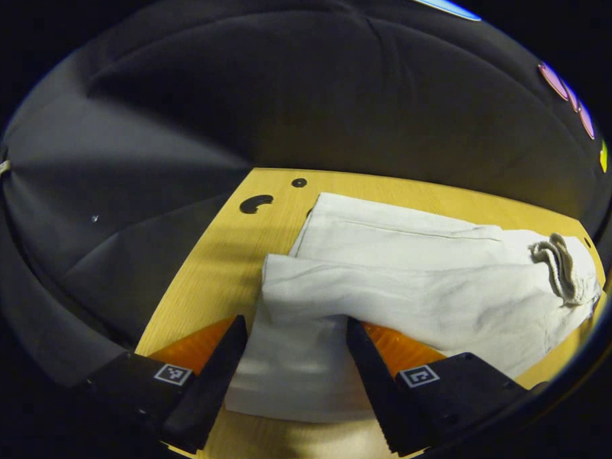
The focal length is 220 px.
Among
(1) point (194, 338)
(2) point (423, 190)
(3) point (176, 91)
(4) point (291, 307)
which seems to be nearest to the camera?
(1) point (194, 338)

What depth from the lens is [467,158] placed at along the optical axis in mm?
254

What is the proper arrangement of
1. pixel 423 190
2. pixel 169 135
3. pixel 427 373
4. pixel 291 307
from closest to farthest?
1. pixel 427 373
2. pixel 291 307
3. pixel 169 135
4. pixel 423 190

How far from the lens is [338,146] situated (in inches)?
11.29

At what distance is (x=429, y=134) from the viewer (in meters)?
0.24

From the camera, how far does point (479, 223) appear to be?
24.2 centimetres

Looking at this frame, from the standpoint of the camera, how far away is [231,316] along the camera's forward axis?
152 mm

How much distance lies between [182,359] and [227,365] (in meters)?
0.03

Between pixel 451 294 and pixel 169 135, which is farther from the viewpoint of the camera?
pixel 169 135

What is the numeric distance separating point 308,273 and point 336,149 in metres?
0.22

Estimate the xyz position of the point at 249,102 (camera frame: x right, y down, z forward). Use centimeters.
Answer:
(-7.2, -18.8, 22.6)

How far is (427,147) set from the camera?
10.18 inches

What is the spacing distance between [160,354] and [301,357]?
92mm

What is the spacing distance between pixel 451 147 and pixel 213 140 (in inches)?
14.35

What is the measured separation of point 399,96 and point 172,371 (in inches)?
13.40

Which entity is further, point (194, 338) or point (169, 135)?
point (169, 135)

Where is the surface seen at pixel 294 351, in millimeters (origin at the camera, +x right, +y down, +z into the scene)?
(-7, 95, 125)

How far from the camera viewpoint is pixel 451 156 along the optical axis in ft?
0.86

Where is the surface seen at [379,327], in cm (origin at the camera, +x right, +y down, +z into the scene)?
(5.0, 7.5, 12.6)

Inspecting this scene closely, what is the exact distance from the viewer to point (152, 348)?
0.380 ft

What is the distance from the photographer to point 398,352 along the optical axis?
0.09 metres

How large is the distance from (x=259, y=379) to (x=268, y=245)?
0.14m

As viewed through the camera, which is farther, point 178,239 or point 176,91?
point 178,239
